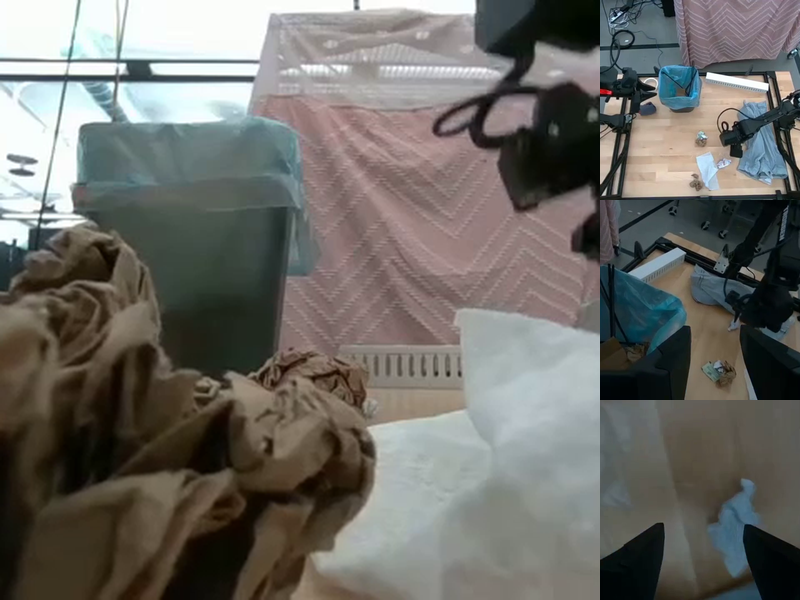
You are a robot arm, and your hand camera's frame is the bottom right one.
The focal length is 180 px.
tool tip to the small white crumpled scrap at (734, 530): 3.0cm
